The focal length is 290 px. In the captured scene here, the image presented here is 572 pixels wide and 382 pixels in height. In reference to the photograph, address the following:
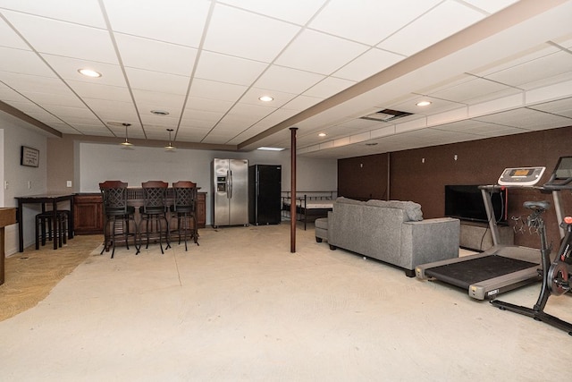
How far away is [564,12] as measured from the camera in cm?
173

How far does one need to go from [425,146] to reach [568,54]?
4319 mm

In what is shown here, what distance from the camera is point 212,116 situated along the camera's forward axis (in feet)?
15.8

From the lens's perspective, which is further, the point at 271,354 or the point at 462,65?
the point at 462,65

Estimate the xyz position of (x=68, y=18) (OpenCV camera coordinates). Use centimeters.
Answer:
(-149, -118, 198)

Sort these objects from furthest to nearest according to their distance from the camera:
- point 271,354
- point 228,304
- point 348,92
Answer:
point 348,92 → point 228,304 → point 271,354

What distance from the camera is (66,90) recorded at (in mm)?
3520

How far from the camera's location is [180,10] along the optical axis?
1887mm

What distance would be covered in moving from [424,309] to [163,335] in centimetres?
241

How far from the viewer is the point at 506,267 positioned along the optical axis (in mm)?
3666

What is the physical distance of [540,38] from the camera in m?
2.02

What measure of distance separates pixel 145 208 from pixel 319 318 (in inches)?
154

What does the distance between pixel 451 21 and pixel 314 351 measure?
2.54 metres

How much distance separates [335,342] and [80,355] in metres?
1.86

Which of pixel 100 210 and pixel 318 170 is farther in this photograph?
pixel 318 170

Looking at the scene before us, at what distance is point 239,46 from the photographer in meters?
2.38

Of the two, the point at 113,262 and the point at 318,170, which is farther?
the point at 318,170

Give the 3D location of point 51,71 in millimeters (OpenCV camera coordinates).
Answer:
(-2359, -1204, 2896)

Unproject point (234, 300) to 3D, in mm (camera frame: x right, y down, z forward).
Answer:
(-540, 1146, 3027)

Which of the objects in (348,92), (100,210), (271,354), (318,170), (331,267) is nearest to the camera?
(271,354)

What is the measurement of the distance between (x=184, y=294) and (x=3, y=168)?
3.89m

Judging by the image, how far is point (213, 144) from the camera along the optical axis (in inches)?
312

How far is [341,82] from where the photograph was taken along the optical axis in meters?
3.20
